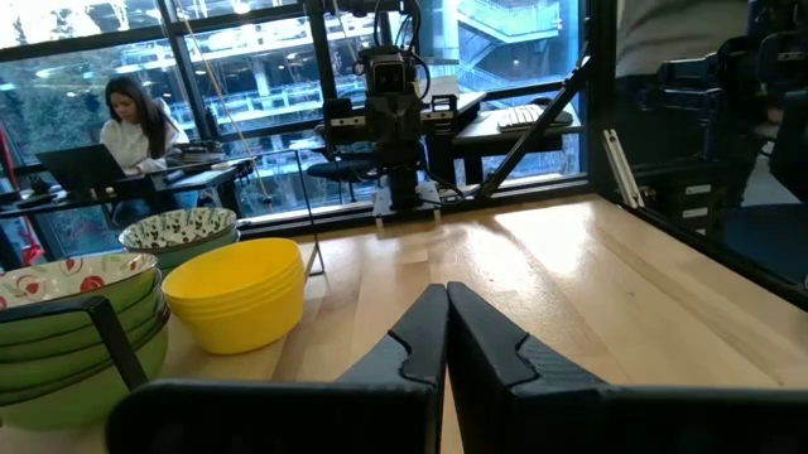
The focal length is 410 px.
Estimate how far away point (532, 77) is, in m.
3.157
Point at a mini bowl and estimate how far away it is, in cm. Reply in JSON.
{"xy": [172, 231], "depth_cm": 48.7}
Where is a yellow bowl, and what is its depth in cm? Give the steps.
Position in the image: (240, 332)
Edge pixels: (194, 337), (301, 309)
Apparent size = √((301 − 194)² + (337 − 309)²) = 111 px
Physical size ≈ 9.5 cm
Depth = focal length × physical size ÷ apparent size = 410 × 9.5 ÷ 111 = 35.1 cm
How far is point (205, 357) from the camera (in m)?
0.389
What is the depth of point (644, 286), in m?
0.466
